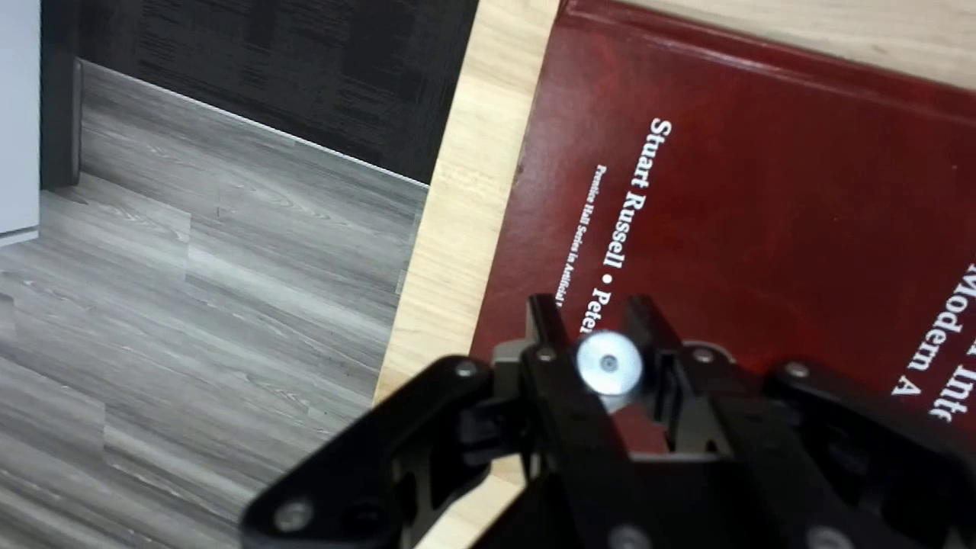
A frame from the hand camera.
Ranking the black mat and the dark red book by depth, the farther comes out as the black mat.
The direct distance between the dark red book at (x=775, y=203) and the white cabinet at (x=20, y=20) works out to 62 in.
